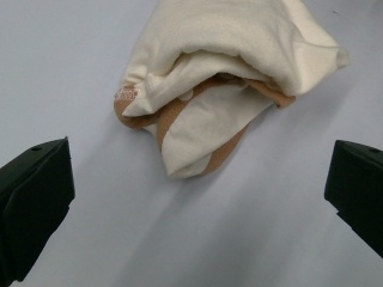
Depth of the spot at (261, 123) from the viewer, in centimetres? Somewhere near 15.5 cm.
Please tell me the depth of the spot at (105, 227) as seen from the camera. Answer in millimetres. It's 133 mm away.
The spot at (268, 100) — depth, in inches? Close to 5.7 in.
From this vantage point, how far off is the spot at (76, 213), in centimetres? It's 13.6 cm away.
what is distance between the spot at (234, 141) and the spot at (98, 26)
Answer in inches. Roughly 5.3 in in a straight line.
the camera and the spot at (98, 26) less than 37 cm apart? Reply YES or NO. YES.
